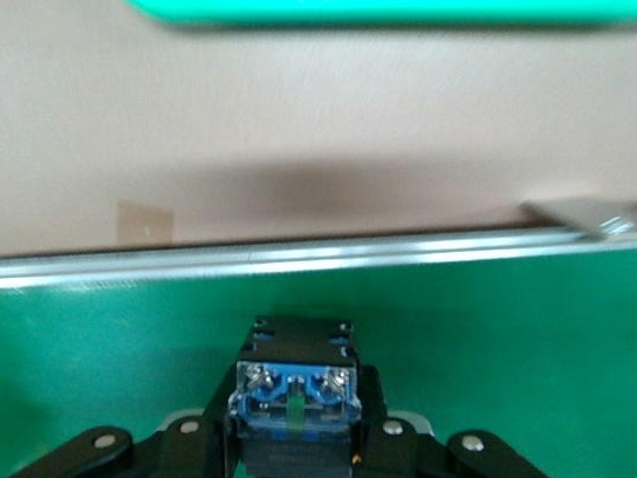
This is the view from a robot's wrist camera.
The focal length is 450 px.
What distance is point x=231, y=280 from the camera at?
From the viewpoint of this photo, point x=231, y=280 is 16.3 cm away.

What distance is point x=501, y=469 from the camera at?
From the viewpoint of this photo, point x=501, y=469 is 9.9 cm away.

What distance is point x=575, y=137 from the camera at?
From the viewpoint of this photo, point x=575, y=137 is 20.9 cm away.

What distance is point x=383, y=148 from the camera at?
From the viewpoint of this photo, point x=383, y=148 is 21.7 cm away.

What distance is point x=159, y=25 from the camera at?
From the viewpoint of this photo, point x=159, y=25 is 20.8 cm away.

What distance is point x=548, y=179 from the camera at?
From the viewpoint of this photo, point x=548, y=179 is 21.5 cm away.

